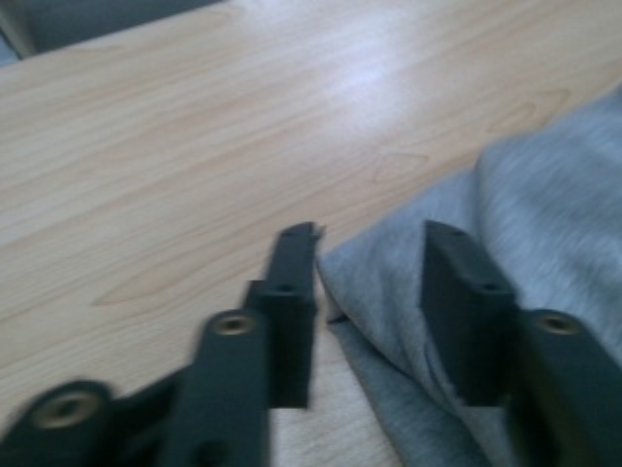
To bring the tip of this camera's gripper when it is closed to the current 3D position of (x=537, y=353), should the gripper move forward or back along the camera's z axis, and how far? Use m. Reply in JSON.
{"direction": "back", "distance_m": 0.052}

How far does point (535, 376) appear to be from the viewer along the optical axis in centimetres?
6.1

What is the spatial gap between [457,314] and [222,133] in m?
0.167

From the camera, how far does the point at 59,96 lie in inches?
9.27

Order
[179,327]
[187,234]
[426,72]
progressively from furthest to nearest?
[426,72] → [187,234] → [179,327]

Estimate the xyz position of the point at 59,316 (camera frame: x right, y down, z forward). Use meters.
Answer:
(-0.094, 0.031, 0.161)

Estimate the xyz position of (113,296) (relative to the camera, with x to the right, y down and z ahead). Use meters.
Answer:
(-0.076, 0.024, 0.165)

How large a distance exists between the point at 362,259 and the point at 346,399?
53 mm

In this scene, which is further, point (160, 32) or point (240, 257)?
point (160, 32)

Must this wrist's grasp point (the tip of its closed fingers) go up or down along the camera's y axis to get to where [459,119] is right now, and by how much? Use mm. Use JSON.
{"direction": "up", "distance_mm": 66}

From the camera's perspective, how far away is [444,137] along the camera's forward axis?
0.209 meters

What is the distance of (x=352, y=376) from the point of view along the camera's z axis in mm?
141

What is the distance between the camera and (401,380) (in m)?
0.129

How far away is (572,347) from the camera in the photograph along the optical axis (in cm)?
6.1

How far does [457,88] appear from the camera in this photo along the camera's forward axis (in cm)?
23.0

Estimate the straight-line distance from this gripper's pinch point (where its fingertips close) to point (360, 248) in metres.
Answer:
0.058

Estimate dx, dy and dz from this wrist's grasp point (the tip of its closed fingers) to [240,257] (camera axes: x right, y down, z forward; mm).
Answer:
(-43, 2, 60)

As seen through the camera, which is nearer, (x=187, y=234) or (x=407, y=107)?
(x=187, y=234)

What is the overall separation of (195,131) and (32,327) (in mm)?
113

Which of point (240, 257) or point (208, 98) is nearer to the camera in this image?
point (240, 257)

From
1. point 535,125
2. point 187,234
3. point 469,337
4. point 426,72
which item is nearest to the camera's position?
point 469,337

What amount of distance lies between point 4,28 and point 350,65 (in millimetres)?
1255

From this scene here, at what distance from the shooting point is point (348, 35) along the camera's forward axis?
0.261 metres

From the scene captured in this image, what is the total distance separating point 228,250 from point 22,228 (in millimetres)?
91

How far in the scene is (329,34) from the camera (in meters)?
0.263

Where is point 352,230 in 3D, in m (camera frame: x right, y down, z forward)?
(0.018, -0.001, 0.178)

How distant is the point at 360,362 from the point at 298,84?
0.523ft
